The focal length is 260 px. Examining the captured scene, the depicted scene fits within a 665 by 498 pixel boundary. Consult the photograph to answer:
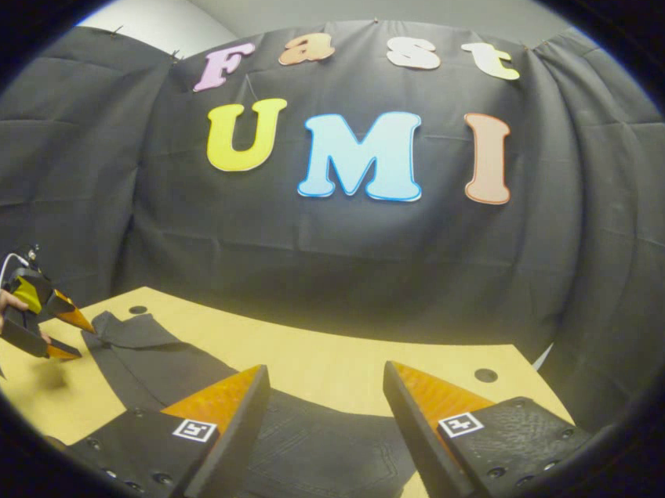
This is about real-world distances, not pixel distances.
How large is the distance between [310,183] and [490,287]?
2.153ft

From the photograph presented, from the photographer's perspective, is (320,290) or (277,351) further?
(320,290)

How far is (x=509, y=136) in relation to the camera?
57.5 cm

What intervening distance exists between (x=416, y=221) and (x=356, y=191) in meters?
0.20

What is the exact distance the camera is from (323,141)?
711 mm

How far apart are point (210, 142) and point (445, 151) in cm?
82.5

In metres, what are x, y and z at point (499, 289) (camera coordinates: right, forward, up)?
(0.513, 0.640, -0.138)

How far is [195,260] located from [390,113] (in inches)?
35.67

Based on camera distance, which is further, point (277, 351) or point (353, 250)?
point (353, 250)

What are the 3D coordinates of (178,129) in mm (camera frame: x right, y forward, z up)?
(-677, 843, 606)

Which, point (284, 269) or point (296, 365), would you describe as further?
point (284, 269)

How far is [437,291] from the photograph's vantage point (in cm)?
69.4

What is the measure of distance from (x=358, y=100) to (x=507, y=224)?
63.0 cm

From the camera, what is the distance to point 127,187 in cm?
93.1

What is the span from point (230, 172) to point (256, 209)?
0.625 ft

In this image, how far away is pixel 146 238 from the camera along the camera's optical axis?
94.2 centimetres

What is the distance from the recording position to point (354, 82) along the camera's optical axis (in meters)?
0.66

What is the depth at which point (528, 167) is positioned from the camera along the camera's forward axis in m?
0.57

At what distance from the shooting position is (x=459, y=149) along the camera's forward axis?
626 mm

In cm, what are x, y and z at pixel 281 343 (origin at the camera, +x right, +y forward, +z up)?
(-11.9, 55.4, -25.5)

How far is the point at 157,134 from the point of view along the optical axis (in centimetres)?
88.2
